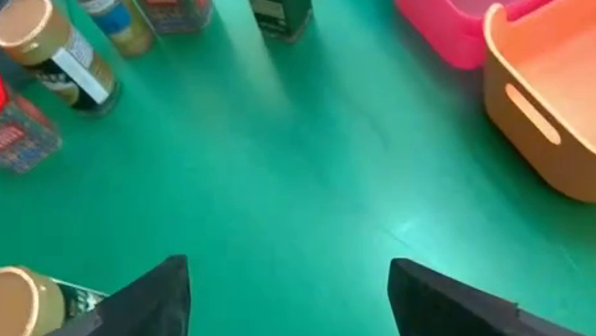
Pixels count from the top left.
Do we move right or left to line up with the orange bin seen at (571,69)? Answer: Right
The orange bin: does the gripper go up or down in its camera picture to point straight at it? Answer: Up
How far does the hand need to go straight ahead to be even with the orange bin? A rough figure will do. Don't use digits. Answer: Two hundred thirty millimetres
